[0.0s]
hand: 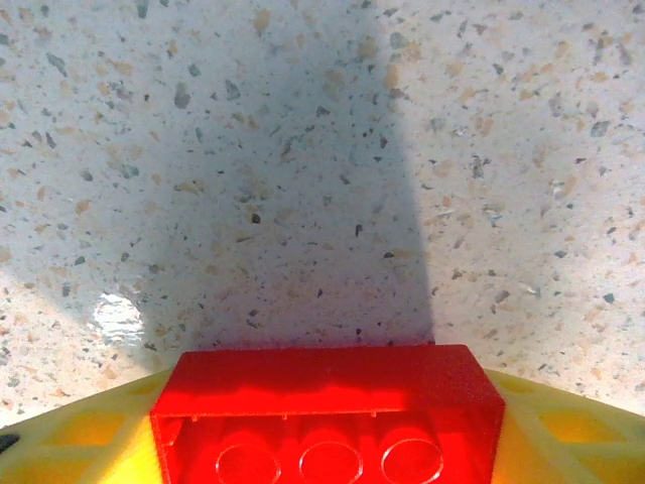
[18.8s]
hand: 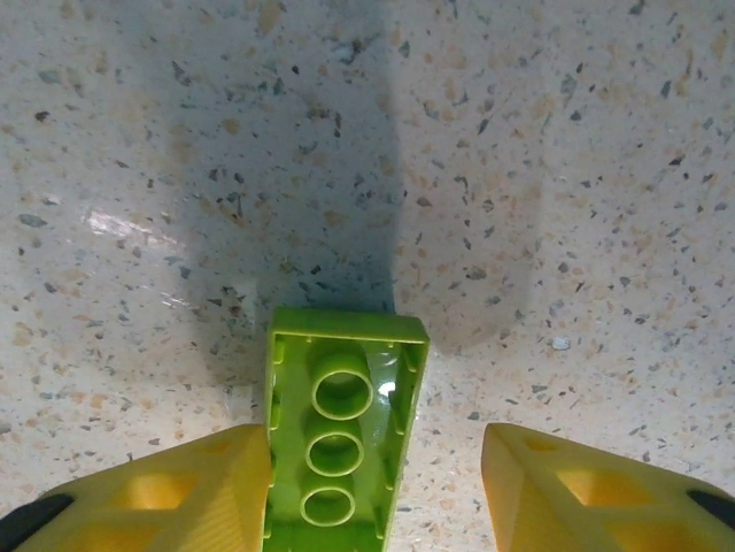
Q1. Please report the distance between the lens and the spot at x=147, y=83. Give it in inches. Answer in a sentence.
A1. The depth of the spot at x=147, y=83 is 3 inches.

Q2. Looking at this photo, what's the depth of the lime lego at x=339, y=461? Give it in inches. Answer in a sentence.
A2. The camera is separated from the lime lego at x=339, y=461 by 4 inches.

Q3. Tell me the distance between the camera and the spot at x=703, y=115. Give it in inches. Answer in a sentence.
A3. Measured from the camera, the spot at x=703, y=115 is 4 inches away.

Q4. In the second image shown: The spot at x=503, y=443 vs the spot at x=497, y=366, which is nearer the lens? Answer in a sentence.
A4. Measured from the camera, the closer of the spot at x=503, y=443 and the spot at x=497, y=366 is the spot at x=503, y=443.

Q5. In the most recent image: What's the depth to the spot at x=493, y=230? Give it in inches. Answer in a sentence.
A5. The spot at x=493, y=230 appears at a camera distance of 4 inches.

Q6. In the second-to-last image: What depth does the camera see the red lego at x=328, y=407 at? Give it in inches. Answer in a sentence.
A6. Looking through the camera, the red lego at x=328, y=407 is about 3 inches away.

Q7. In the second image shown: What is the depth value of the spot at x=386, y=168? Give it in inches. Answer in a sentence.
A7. The distance from the camera to the spot at x=386, y=168 is 4 inches.

